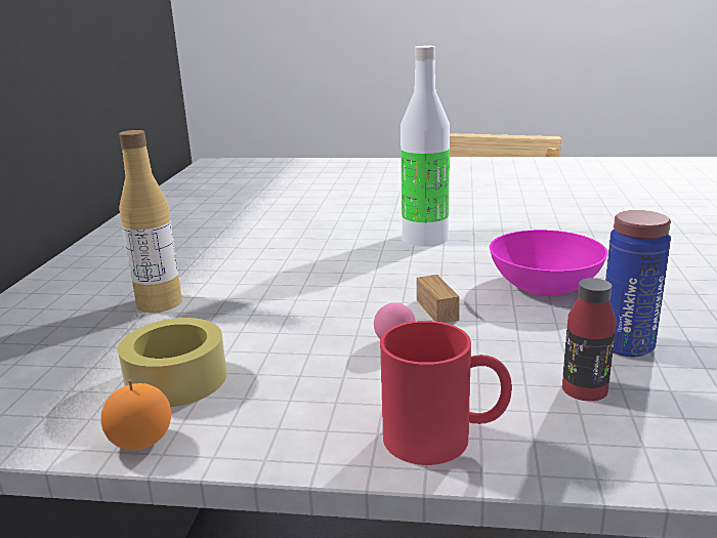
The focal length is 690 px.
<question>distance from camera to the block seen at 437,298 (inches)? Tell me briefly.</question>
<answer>33.2 inches or so.</answer>
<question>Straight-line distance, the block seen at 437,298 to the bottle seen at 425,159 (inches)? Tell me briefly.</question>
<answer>Close to 11.3 inches.</answer>
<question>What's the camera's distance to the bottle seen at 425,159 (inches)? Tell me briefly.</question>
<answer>Estimated at 41.3 inches.</answer>
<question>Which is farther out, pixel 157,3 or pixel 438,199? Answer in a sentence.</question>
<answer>Pixel 157,3 is more distant.</answer>
